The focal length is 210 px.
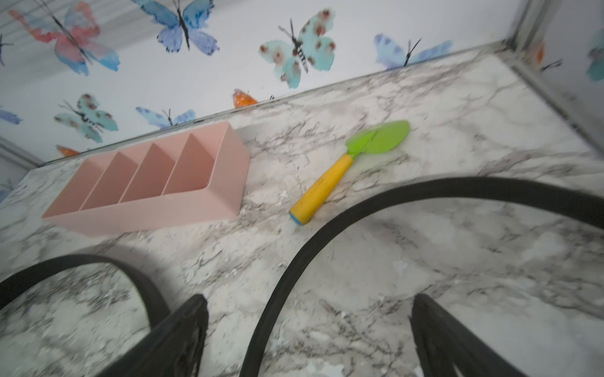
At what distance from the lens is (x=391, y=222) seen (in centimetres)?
23.7

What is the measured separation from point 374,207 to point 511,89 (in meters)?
0.261

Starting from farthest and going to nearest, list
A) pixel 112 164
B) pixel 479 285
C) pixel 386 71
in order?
pixel 386 71, pixel 112 164, pixel 479 285

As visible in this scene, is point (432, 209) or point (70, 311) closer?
point (432, 209)

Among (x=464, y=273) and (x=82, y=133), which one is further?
(x=82, y=133)

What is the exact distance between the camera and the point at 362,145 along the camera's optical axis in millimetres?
275

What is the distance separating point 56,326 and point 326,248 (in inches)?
14.90

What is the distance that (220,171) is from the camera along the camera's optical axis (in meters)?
0.274

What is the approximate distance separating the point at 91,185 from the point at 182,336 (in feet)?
1.430

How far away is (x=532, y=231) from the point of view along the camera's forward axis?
0.647 feet

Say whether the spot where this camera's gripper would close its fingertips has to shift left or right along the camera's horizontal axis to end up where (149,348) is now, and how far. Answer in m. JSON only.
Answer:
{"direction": "left", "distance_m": 0.049}

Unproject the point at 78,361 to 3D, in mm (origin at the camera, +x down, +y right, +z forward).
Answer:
(192, -265, 249)

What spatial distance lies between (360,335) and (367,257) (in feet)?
0.218

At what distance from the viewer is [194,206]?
27.6 centimetres

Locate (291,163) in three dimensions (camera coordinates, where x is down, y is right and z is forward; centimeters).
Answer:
(-3.4, -1.9, 32.9)

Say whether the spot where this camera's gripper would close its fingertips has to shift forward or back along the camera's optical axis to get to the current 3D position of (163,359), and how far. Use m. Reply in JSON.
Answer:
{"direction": "back", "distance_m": 0.026}

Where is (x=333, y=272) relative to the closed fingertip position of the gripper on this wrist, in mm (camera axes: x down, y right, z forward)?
(34, 31, 130)

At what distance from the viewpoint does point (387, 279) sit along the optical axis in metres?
0.208

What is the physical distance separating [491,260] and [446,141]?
5.66 inches

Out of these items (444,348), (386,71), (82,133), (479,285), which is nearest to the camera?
(444,348)

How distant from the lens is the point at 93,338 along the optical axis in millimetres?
260

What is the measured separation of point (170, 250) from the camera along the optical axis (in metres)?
0.301

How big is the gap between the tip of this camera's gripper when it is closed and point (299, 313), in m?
0.136

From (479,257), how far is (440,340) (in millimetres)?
167

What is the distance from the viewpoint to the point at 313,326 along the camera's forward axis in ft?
0.667

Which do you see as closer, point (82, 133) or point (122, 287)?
point (122, 287)

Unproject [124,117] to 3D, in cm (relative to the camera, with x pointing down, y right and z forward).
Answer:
(-15.7, -43.6, 51.4)
